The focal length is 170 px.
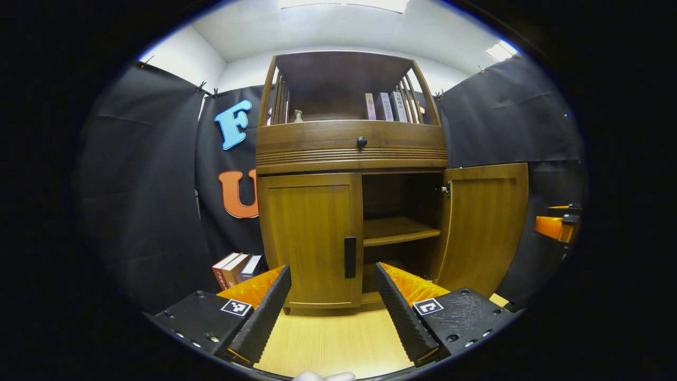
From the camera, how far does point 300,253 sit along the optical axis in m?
0.409

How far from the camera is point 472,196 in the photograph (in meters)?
0.323

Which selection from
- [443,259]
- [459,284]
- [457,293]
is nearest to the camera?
[457,293]

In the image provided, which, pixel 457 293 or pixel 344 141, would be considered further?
pixel 344 141

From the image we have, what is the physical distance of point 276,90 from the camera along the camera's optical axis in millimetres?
484

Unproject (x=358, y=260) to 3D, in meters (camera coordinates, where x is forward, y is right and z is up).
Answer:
(0.415, 0.059, -0.201)

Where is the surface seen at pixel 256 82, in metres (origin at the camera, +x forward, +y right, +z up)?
(0.807, -0.531, 0.842)

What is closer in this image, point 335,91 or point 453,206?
point 453,206

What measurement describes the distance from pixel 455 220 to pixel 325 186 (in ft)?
1.226

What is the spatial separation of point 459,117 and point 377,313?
4.464ft

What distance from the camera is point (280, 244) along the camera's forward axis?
40.2 cm

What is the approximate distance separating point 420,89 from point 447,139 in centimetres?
49.2

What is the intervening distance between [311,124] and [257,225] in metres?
0.694

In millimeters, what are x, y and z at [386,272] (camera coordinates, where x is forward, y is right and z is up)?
(124, 43, -76)

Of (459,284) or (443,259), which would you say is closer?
(459,284)

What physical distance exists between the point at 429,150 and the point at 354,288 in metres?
0.500

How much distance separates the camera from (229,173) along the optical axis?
0.795 m

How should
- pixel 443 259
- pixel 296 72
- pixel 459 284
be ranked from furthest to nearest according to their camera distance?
pixel 296 72 > pixel 443 259 > pixel 459 284

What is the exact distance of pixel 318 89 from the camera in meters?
0.666

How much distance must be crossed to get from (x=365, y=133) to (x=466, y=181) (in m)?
0.302

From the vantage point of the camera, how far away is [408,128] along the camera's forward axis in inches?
15.91

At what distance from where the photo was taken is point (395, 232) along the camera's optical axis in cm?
49.4

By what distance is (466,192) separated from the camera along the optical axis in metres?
0.344
